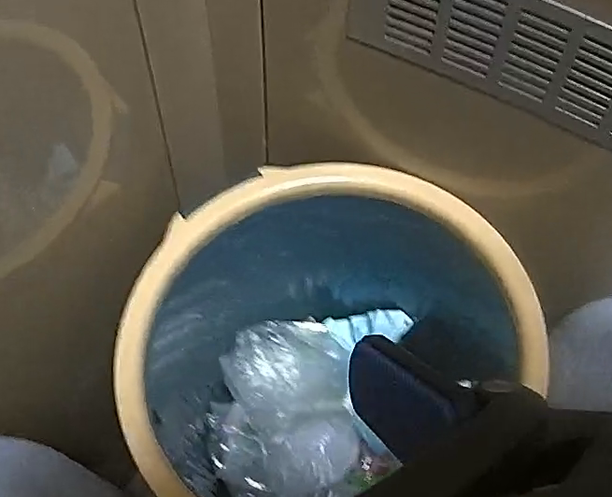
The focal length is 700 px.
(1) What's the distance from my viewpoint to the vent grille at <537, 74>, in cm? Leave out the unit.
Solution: 37.7
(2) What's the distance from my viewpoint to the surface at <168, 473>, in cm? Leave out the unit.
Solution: 40.6
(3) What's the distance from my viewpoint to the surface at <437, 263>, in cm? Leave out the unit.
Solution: 53.8
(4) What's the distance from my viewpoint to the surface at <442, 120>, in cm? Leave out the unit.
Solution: 44.9
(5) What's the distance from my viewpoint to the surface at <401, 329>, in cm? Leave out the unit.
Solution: 64.7
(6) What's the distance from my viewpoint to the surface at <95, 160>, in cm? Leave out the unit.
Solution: 41.6
